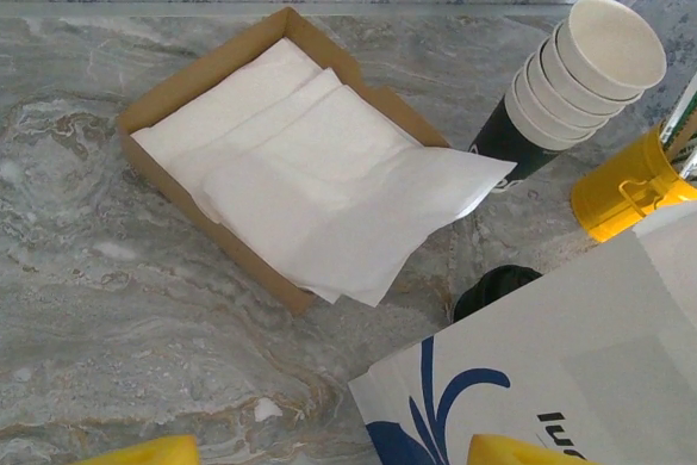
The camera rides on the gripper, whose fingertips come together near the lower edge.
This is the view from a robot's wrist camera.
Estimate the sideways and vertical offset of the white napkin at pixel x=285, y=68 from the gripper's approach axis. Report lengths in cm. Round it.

5 cm to the left / 7 cm up

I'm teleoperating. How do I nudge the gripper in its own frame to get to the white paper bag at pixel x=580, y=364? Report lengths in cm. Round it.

8 cm to the right / 2 cm down / 6 cm forward

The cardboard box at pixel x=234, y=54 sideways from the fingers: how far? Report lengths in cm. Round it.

9 cm to the left

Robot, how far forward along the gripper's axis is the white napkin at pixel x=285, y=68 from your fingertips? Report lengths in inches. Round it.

17 in

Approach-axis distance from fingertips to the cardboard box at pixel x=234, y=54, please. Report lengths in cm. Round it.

42 cm

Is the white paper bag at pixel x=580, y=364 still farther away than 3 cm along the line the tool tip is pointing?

yes

